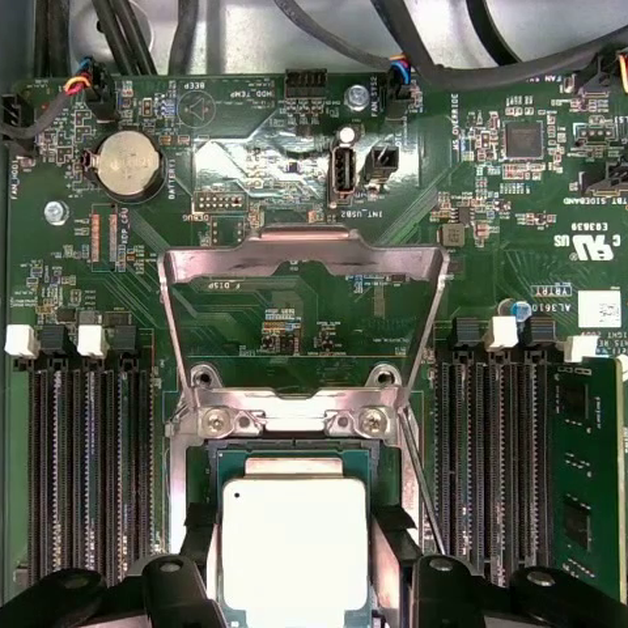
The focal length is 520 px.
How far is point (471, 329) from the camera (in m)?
0.141
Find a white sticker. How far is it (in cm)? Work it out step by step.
Pixel: (599, 306)
Endpoints: (578, 309), (620, 309)
Size in pixels = 620 − 578 = 42 px
Actual size ≈ 1.3 cm
Distance = focal length × actual size ÷ size in pixels = 520 × 1.3 ÷ 42 = 16.1 cm
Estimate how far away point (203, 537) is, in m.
0.130
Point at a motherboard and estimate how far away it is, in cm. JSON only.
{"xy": [542, 186], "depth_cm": 16.0}
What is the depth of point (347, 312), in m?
0.160
